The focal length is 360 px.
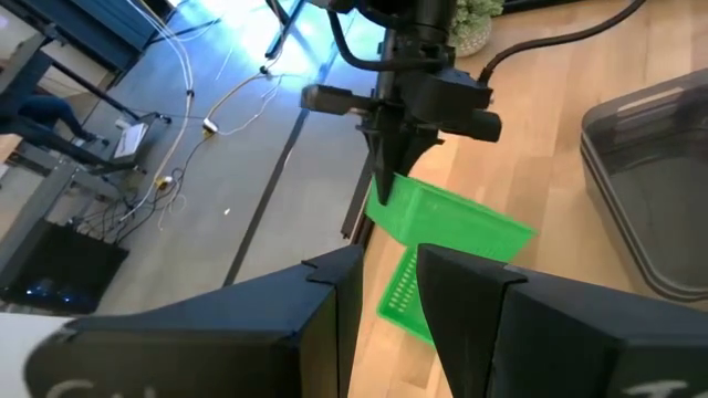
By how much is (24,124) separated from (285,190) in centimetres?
253.3

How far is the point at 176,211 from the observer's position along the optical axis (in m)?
2.812

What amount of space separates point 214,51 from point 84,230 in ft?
7.610

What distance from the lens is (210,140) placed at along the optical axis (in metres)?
3.136

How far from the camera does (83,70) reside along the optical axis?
4.426 m

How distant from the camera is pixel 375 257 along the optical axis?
0.547 m

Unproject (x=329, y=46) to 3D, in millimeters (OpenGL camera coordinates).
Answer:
(-235, 1309, -3006)

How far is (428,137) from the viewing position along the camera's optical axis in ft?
1.057

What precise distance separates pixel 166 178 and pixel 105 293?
103.7cm

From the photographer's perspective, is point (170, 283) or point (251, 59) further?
point (251, 59)

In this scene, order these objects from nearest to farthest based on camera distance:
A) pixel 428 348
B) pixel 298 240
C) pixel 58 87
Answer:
pixel 428 348, pixel 298 240, pixel 58 87

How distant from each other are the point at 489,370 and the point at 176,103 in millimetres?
4401

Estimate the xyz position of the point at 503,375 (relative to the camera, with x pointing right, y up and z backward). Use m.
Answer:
(0.027, -0.032, -0.065)

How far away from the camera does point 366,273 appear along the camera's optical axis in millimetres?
539

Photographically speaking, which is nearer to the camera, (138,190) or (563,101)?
(563,101)

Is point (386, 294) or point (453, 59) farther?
point (386, 294)

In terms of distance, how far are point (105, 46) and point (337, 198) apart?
14.326 ft

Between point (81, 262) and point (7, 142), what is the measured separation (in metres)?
0.961

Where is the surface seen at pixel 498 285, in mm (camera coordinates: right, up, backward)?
(26, -16, -67)

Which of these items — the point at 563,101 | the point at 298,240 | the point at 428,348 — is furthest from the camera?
the point at 298,240

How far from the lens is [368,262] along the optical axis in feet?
1.796

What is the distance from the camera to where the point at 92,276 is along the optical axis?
8.612ft

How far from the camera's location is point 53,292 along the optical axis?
244.7cm
